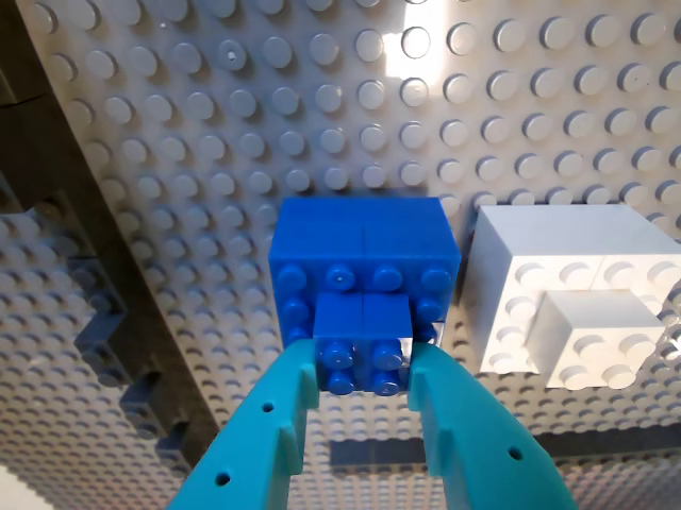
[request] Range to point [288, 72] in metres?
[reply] 0.064 metres.
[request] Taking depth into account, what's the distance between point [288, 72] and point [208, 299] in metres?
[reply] 0.058 metres.
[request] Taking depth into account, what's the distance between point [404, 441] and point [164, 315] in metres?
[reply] 0.091 metres.
